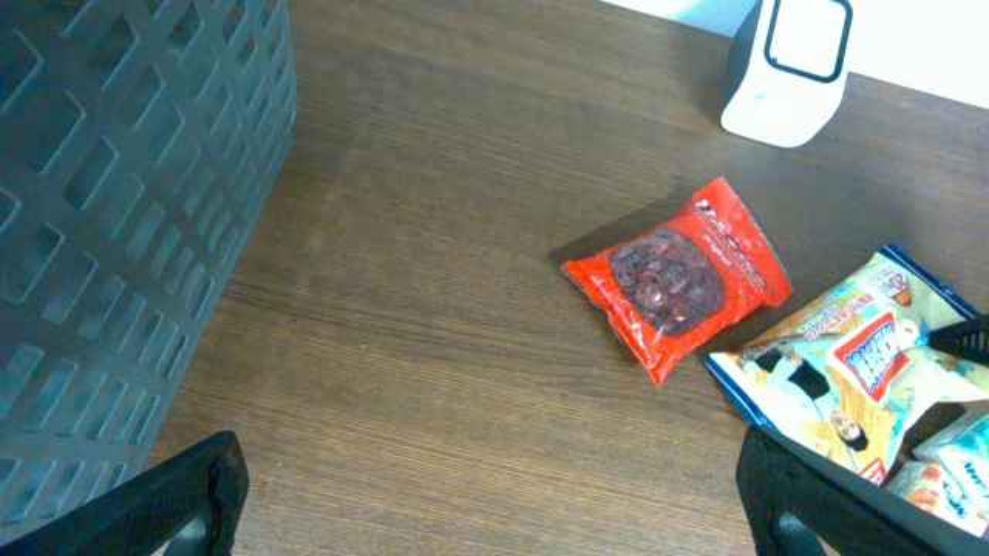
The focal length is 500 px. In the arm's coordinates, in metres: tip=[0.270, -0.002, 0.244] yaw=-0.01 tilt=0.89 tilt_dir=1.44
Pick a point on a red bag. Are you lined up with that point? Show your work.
Red bag: at (677, 283)
Spot straight below the gripper: (434, 491)
Gap right in the image ≈ 0.175 m
Gap up in the image ≈ 0.147 m
Image right, in the arm's axes = (cos(yaw), sin(yaw)) = (cos(-0.01), sin(-0.01)) = (1.000, -0.010)
Image up, in the arm's axes = (-sin(yaw), cos(yaw)) = (0.010, 1.000)
Move = gap right * image right + gap up * image up = 0.175 * (1.000, -0.010) + 0.147 * (0.010, 1.000) = (0.176, 0.145) m
Target = tip + move = (0.270, -0.002) + (0.176, 0.145) = (0.446, 0.143) m
Distance to move = sqrt(0.176^2 + 0.145^2) = 0.228 m
Lined up (within 0.02 m)? 0.228 >= 0.02, so no
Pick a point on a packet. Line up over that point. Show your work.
Packet: at (832, 380)
Spot straight below the gripper: (434, 491)
Gap right in the image ≈ 0.284 m
Gap up in the image ≈ 0.076 m
Image right, in the arm's axes = (cos(yaw), sin(yaw)) = (cos(-0.01), sin(-0.01)) = (1.000, -0.010)
Image up, in the arm's axes = (-sin(yaw), cos(yaw)) = (0.010, 1.000)
Move = gap right * image right + gap up * image up = 0.284 * (1.000, -0.010) + 0.076 * (0.010, 1.000) = (0.285, 0.073) m
Target = tip + move = (0.270, -0.002) + (0.285, 0.073) = (0.555, 0.071) m
Distance to move = sqrt(0.285^2 + 0.073^2) = 0.294 m
Lined up already (within 0.02 m)? 0.294 >= 0.02, so no
